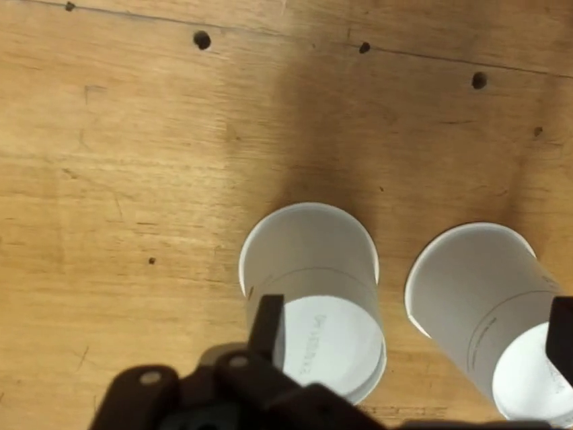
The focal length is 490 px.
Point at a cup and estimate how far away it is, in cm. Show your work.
Pixel: (480, 290)
Opposite edges: (464, 373), (556, 282)
Apparent size = sqrt((556 - 464)**2 + (373 - 282)**2) = 129 px
Real size ~ 6.6 cm
Depth = focal length * real size / apparent size = 490 * 6.6 / 129 = 25.1 cm
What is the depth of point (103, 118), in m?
0.280
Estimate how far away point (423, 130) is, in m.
0.294
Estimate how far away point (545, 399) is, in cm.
23.3
